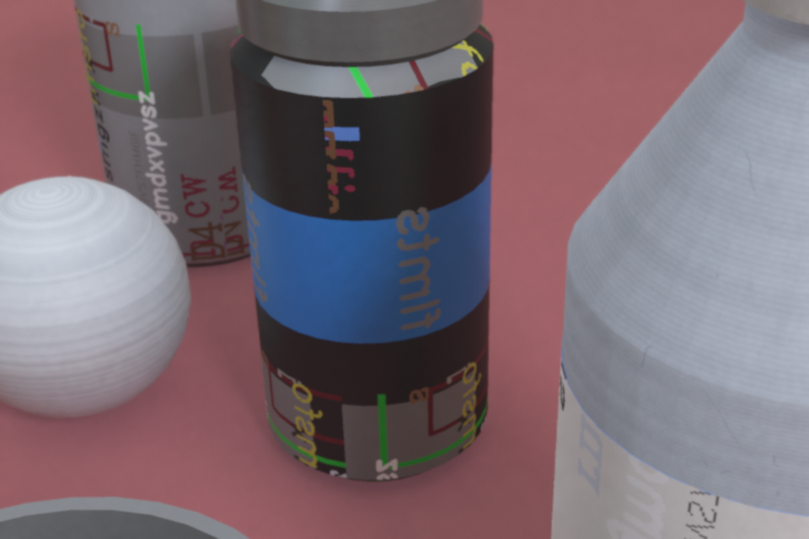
Which one is more distant from the lens: pixel [750, 327] or the ball at [85, 297]?
The ball at [85, 297].

need distance pixel [222, 124] to pixel [368, 430]
About 13 centimeters.

Does pixel [368, 430] or pixel [222, 124] sit farther from the camera?
Pixel [222, 124].

pixel [736, 213] vs pixel [350, 291], which is further away
Pixel [350, 291].

Need the closer of pixel [781, 30] and pixel [505, 52] to the camera.
Pixel [781, 30].

